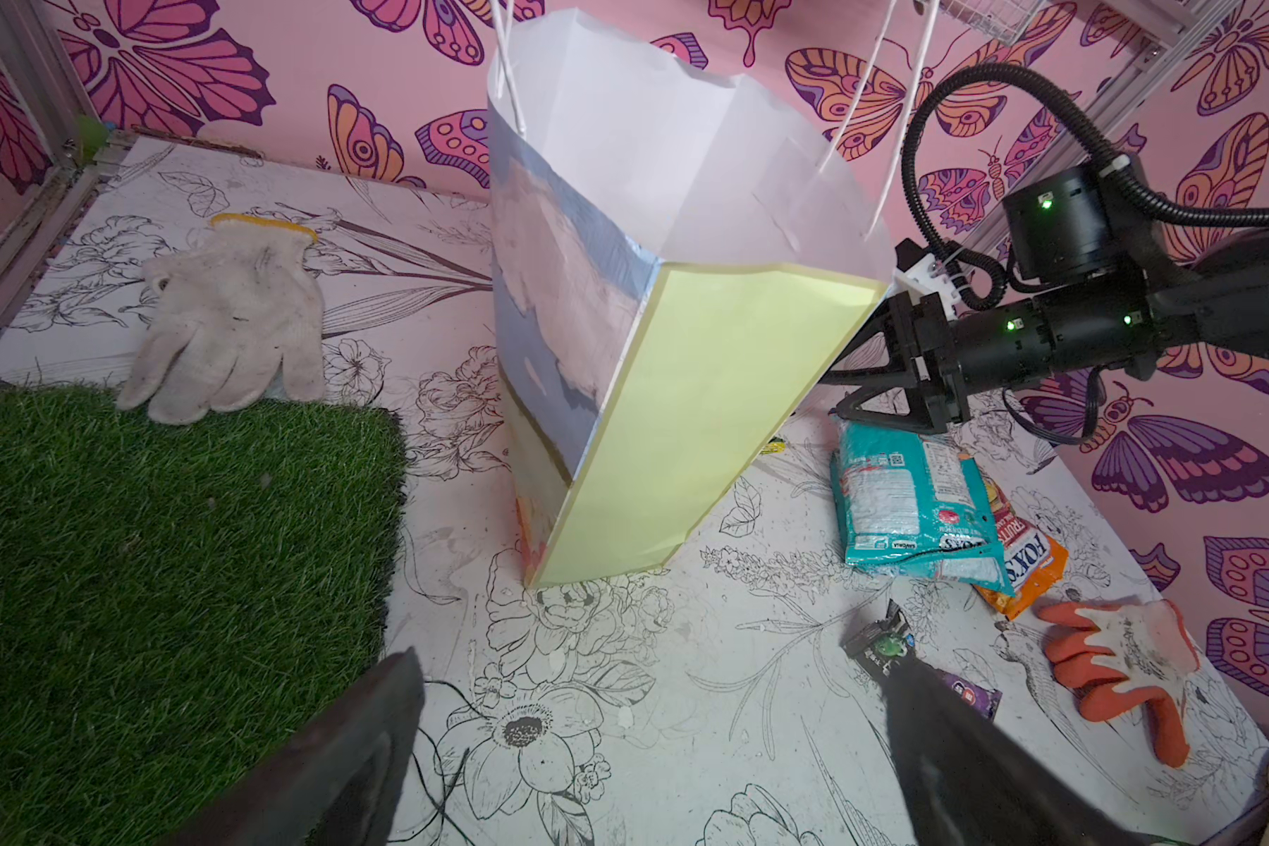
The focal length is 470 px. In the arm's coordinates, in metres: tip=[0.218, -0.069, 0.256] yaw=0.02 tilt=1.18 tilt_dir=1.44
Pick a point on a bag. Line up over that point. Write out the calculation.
Bag: pixel (646, 280)
Going straight down, the gripper lands at: (504, 786)
Offset right in the image ≈ 0.000 m
Offset up in the image ≈ 0.121 m
Image right, in the arm's axes = (cos(yaw), sin(yaw)) = (cos(0.02), sin(0.02)) = (1.000, 0.020)
Image up, in the arm's axes = (-sin(yaw), cos(yaw)) = (-0.020, 1.000)
Move = offset right × image right + offset up × image up = 0.000 × (1.000, 0.020) + 0.121 × (-0.020, 1.000) = (-0.002, 0.121) m
New position = tip + move = (0.218, -0.069) + (-0.002, 0.121) = (0.216, 0.052) m
Distance to move = √((-0.002)² + 0.121²) = 0.121 m
Lined up already (within 0.02 m)? 0.121 ≥ 0.02, so no
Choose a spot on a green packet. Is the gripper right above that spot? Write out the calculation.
Green packet: pixel (914, 512)
Going straight down, the gripper lands at: (504, 786)
Offset right in the image ≈ 0.331 m
Offset up in the image ≈ 0.188 m
Image right, in the arm's axes = (cos(yaw), sin(yaw)) = (cos(0.02), sin(0.02)) = (1.000, 0.020)
Image up, in the arm's axes = (-sin(yaw), cos(yaw)) = (-0.020, 1.000)
Move = offset right × image right + offset up × image up = 0.331 × (1.000, 0.020) + 0.188 × (-0.020, 1.000) = (0.327, 0.195) m
New position = tip + move = (0.218, -0.069) + (0.327, 0.195) = (0.545, 0.126) m
Distance to move = √(0.327² + 0.195²) = 0.381 m
Lined up (within 0.02 m)? 0.381 ≥ 0.02, so no
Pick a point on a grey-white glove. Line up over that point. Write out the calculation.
Grey-white glove: pixel (237, 312)
Going straight down, the gripper lands at: (504, 786)
Offset right in the image ≈ -0.256 m
Offset up in the image ≈ 0.279 m
Image right, in the arm's axes = (cos(yaw), sin(yaw)) = (cos(0.02), sin(0.02)) = (1.000, 0.020)
Image up, in the arm's axes = (-sin(yaw), cos(yaw)) = (-0.020, 1.000)
Move = offset right × image right + offset up × image up = -0.256 × (1.000, 0.020) + 0.279 × (-0.020, 1.000) = (-0.262, 0.274) m
New position = tip + move = (0.218, -0.069) + (-0.262, 0.274) = (-0.044, 0.205) m
Distance to move = √((-0.262)² + 0.274²) = 0.379 m
Lined up already (within 0.02 m)? 0.379 ≥ 0.02, so no
